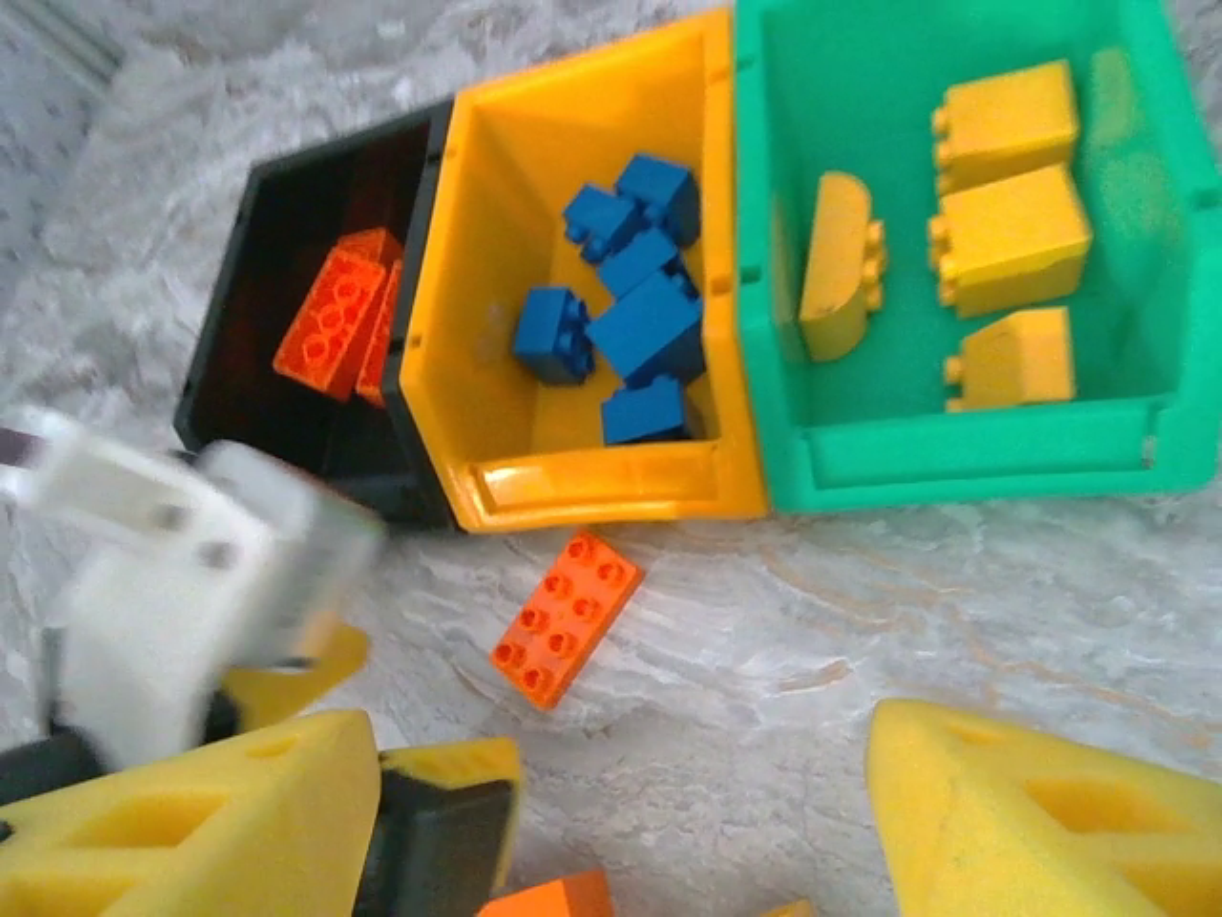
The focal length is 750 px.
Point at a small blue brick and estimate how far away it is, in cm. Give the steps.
Pixel: (554, 348)
Edges: (553, 287), (553, 384)
Apparent size = 384 − 287 = 97 px
Actual size ≈ 4.1 cm
Depth = focal length × actual size / apparent size = 750 × 4.1 / 97 = 31.7 cm
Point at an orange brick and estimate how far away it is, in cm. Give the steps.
Pixel: (545, 648)
Edges: (517, 688), (612, 551)
Apparent size = √((612 − 517)² + (688 − 551)²) = 167 px
Actual size ≈ 6.2 cm
Depth = focal length × actual size / apparent size = 750 × 6.2 / 167 = 27.8 cm
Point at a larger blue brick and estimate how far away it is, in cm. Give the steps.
Pixel: (646, 335)
Edges: (626, 296), (690, 379)
Apparent size = √((690 − 626)² + (379 − 296)²) = 105 px
Actual size ≈ 4.1 cm
Depth = focal length × actual size / apparent size = 750 × 4.1 / 105 = 29.3 cm
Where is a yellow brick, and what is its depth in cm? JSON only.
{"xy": [1012, 237], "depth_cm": 24.1}
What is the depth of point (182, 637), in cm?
15.5
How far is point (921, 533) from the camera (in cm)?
25.3
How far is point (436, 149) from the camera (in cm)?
30.8
